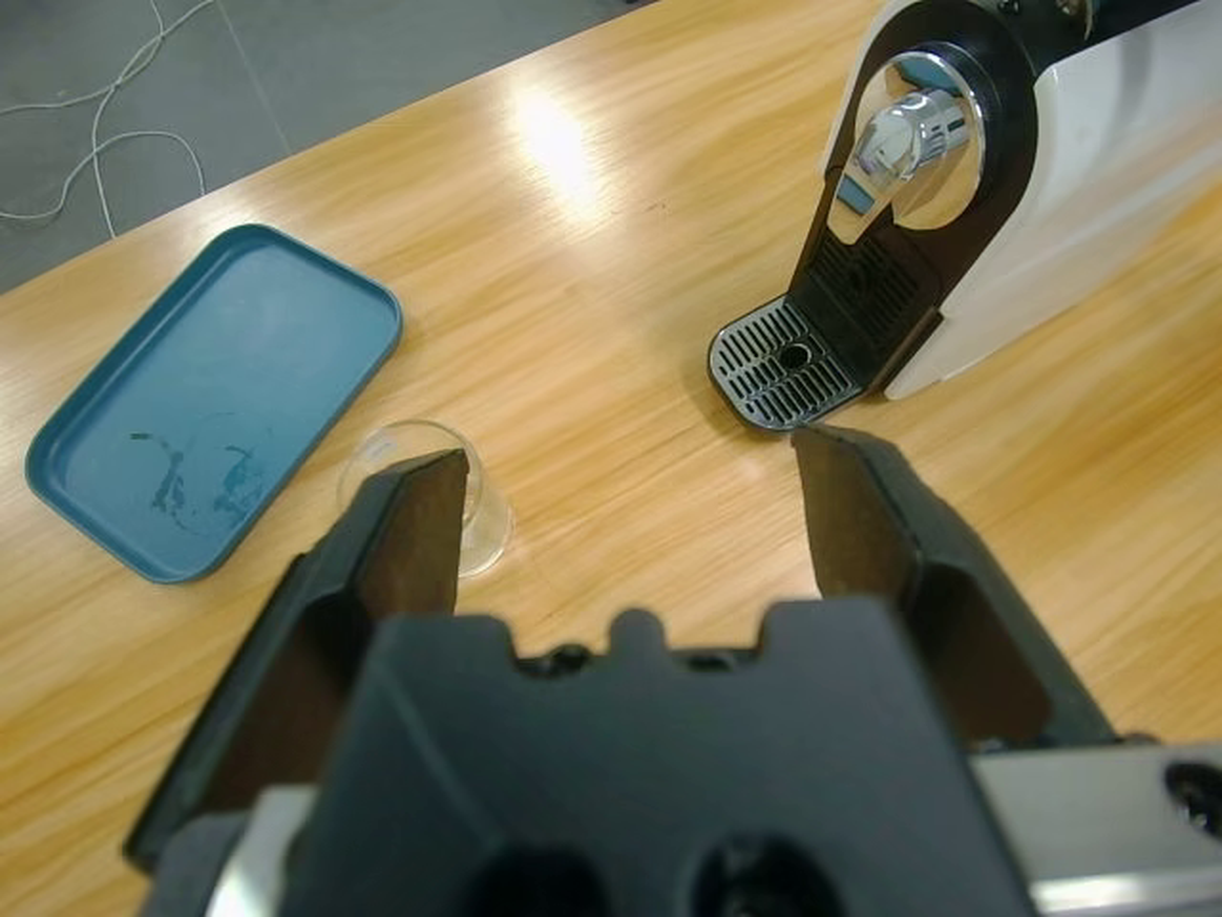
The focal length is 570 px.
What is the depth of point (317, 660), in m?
0.075
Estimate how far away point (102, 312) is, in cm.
41.1
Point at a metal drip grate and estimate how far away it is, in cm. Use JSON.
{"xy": [793, 363], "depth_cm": 36.0}
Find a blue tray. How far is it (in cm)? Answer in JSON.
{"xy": [209, 432], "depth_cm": 38.0}
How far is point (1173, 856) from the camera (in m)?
0.043
